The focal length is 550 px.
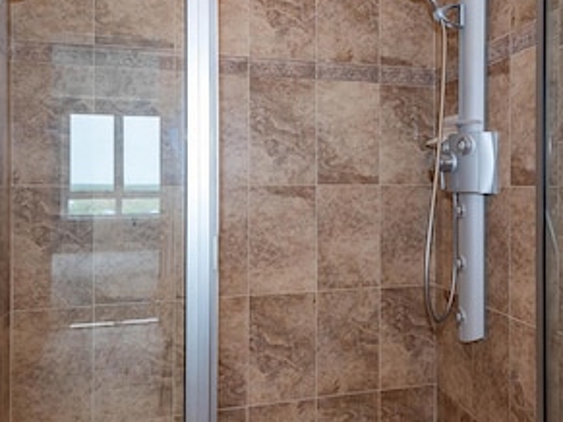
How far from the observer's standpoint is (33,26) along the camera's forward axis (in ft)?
4.57

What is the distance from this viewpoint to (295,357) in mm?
2178

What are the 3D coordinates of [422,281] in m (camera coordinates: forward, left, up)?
(2.21, -0.59, -0.29)

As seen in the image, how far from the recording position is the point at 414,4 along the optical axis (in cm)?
218

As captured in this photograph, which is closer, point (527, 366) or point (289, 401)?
point (527, 366)

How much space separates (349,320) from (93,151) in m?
1.22

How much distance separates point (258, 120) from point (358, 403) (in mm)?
1186

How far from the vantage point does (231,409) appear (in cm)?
216

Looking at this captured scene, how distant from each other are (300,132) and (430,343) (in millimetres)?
1018

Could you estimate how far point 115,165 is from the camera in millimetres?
1381

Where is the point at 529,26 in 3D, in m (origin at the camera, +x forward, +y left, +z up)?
(1.54, -0.75, 0.56)

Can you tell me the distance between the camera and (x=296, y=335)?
2.18 meters

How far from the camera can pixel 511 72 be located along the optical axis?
1.64m

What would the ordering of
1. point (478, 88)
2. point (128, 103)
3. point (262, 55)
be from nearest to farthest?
point (128, 103) → point (478, 88) → point (262, 55)

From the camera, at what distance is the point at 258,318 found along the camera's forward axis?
7.07 feet

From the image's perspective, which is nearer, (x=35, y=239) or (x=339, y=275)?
(x=35, y=239)

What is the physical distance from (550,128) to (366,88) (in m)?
0.85

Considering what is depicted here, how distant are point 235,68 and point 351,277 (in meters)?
0.92

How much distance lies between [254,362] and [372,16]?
1.43m

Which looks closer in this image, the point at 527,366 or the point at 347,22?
the point at 527,366

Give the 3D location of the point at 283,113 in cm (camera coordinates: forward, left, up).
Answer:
(214, -2, 38)

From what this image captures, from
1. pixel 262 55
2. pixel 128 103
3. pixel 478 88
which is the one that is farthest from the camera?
pixel 262 55

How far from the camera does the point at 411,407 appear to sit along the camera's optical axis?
2.23m
